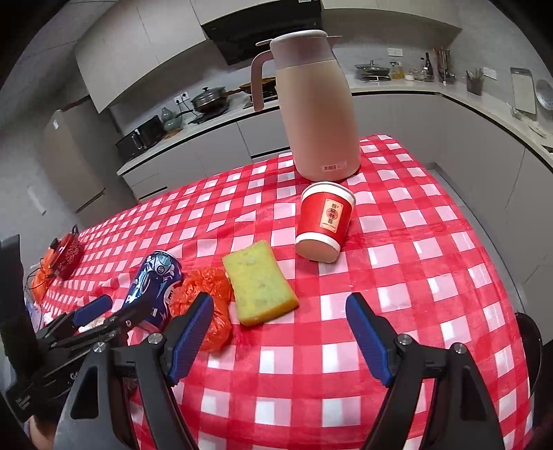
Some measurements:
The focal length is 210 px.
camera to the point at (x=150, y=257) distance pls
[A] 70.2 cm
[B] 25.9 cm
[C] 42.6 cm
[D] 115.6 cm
[B]
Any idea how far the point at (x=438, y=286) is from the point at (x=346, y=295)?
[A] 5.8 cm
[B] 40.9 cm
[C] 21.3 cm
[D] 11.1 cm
[D]
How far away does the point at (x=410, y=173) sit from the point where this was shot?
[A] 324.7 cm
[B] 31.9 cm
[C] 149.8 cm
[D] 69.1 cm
[B]
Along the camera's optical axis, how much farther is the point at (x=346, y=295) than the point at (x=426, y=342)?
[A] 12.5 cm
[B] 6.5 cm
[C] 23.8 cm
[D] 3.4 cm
[B]
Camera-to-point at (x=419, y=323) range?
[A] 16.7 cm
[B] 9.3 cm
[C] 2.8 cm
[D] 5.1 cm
[A]
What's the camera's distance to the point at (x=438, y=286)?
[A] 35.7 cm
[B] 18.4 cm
[B]
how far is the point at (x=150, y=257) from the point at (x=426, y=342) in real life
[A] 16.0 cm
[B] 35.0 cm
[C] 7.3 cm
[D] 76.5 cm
[B]
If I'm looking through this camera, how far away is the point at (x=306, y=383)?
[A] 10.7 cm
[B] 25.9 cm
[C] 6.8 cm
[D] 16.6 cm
[D]
